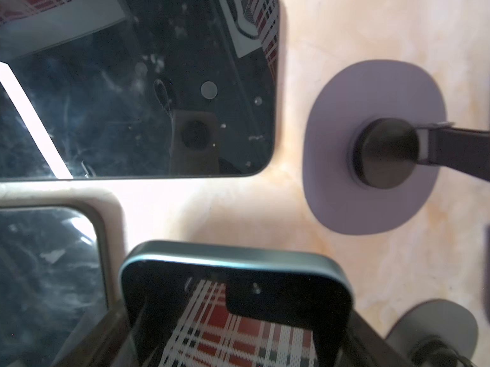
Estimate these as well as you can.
Which direction, left or right, aligns the end effector with the lilac round-based phone stand at pixel (335, 127)?
Answer:
right
How far is it, along the gripper's heading, from the fingertips to the lilac round-based phone stand at pixel (335, 127)? Measure in m. Leave out the unit.
Answer:
0.039
Tell me whether the lilac round-based phone stand at pixel (335, 127) is above or below the gripper axis in the wrist view, and how far. Measure in m. Leave out the unit. Use signs: + is up.
Answer:
0.060
